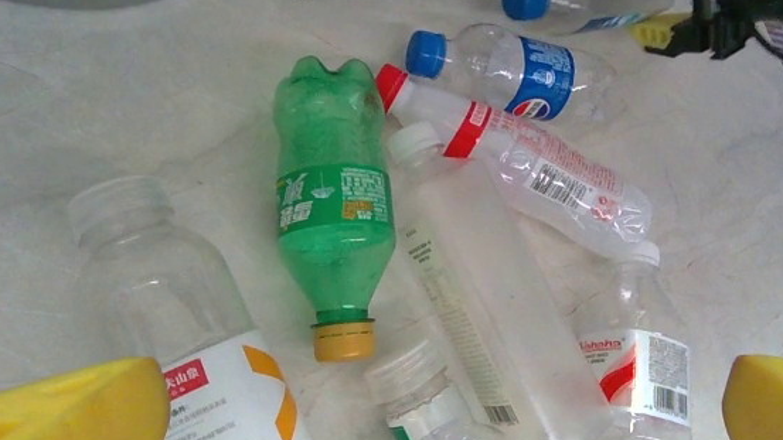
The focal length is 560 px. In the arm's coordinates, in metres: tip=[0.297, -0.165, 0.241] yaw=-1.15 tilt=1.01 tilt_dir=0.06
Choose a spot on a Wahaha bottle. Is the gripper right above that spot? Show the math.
Wahaha bottle: pixel (157, 292)
Where the gripper would land: (251, 423)
Gap right in the picture ≈ -0.043 m
Gap up in the picture ≈ 0.049 m
Picture right, in the arm's axes = (cos(yaw), sin(yaw)) = (cos(-1.15), sin(-1.15)) = (0.408, -0.913)
Picture up, in the arm's axes = (-sin(yaw), cos(yaw)) = (0.913, 0.408)
Move = gap right * picture right + gap up * picture up = -0.043 * (0.408, -0.913) + 0.049 * (0.913, 0.408) = (0.027, 0.059) m
Goal = tip + move = (0.297, -0.165) + (0.027, 0.059) = (0.324, -0.106) m
Length of the move = sqrt(0.027^2 + 0.059^2) = 0.065 m
Lined up (within 0.02 m)? 0.065 >= 0.02, so no
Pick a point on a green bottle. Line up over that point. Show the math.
Green bottle: pixel (337, 231)
Where the gripper would land: (251, 423)
Gap right in the picture ≈ 0.029 m
Gap up in the picture ≈ 0.087 m
Picture right, in the arm's axes = (cos(yaw), sin(yaw)) = (cos(-1.15), sin(-1.15)) = (0.408, -0.913)
Picture up, in the arm's axes = (-sin(yaw), cos(yaw)) = (0.913, 0.408)
Move = gap right * picture right + gap up * picture up = 0.029 * (0.408, -0.913) + 0.087 * (0.913, 0.408) = (0.091, 0.009) m
Goal = tip + move = (0.297, -0.165) + (0.091, 0.009) = (0.388, -0.156) m
Length of the move = sqrt(0.091^2 + 0.009^2) = 0.091 m
Lined up already (within 0.02 m)? 0.091 >= 0.02, so no
